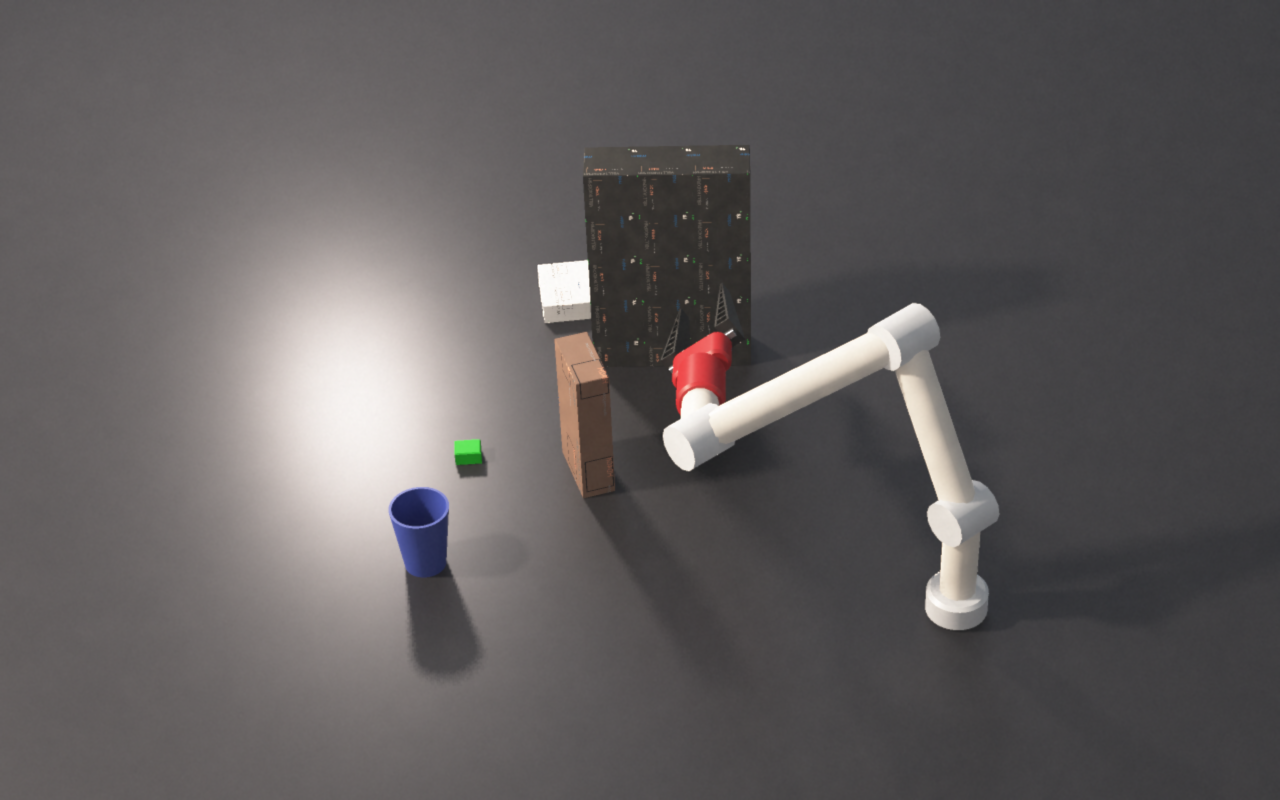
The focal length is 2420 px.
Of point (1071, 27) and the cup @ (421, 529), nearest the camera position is the cup @ (421, 529).
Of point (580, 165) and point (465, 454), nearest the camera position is point (465, 454).
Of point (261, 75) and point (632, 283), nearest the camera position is point (632, 283).
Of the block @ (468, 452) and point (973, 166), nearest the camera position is the block @ (468, 452).
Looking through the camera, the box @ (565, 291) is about 3.10 meters away.
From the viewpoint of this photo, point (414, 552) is 2.72 meters away.
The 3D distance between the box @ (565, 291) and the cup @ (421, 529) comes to 0.52 meters.
